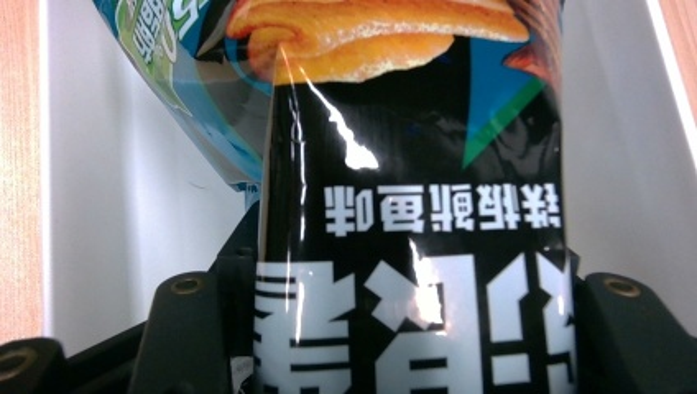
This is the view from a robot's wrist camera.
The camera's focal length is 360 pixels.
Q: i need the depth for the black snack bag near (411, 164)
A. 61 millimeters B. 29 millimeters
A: A.
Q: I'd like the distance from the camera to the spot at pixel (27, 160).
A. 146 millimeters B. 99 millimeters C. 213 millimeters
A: A.
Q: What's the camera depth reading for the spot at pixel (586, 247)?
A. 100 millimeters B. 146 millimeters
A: B.
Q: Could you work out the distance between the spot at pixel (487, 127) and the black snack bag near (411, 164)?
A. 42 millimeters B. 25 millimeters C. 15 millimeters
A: C.
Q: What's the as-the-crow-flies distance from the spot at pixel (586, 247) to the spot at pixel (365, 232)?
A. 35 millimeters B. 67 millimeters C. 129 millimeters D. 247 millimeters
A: C.
